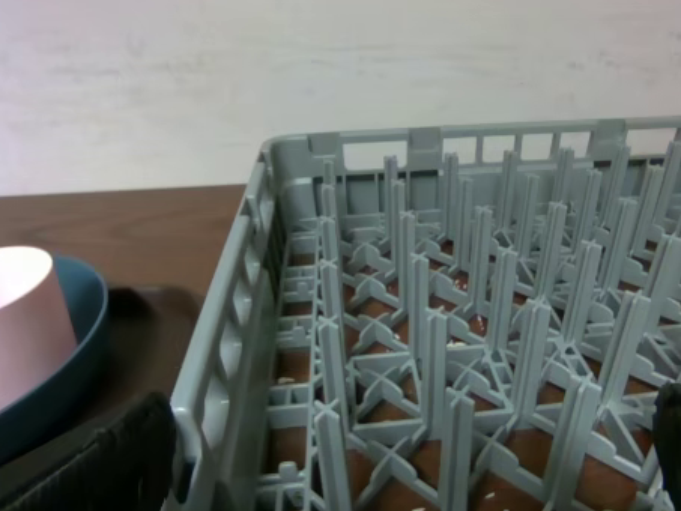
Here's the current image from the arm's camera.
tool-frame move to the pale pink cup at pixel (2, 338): 0.213 m left, 0.077 m down, 0.140 m forward
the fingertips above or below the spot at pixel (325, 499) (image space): above
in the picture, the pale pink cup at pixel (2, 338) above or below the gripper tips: above
